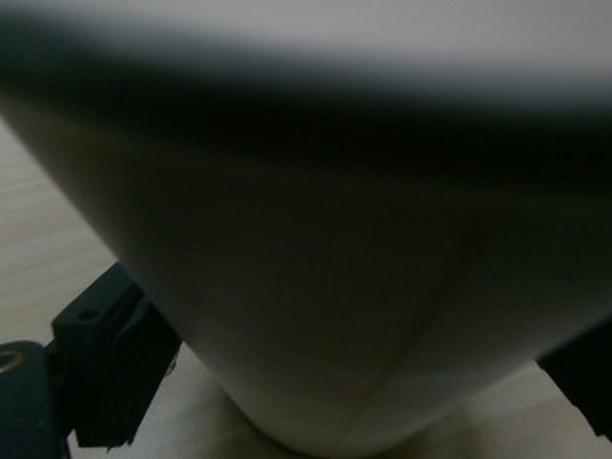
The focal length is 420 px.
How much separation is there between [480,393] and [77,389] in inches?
3.84

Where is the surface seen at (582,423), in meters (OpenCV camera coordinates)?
(0.072, 0.051, 0.107)

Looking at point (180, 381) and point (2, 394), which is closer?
point (2, 394)

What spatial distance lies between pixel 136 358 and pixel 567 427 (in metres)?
0.107

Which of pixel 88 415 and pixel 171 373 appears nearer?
pixel 88 415

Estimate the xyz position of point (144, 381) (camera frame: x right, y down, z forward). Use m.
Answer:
(-0.029, 0.027, 0.074)

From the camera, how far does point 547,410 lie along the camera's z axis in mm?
109

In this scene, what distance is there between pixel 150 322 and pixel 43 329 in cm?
7.0

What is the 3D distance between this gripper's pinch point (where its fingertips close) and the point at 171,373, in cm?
5.8

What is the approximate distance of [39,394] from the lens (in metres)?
0.055

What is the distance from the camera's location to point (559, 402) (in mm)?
111

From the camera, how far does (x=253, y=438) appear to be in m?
0.104

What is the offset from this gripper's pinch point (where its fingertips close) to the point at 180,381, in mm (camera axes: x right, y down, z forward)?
(-45, 34, 0)

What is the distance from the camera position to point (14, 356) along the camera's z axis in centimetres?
6.3

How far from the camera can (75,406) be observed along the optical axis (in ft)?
0.217

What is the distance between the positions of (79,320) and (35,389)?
11 mm

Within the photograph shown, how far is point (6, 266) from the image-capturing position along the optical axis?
5.42 inches

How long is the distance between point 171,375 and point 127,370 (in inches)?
1.93

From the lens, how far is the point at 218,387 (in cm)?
11.3

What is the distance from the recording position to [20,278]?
135 millimetres

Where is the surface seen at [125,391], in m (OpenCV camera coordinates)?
(-0.030, 0.027, 0.069)
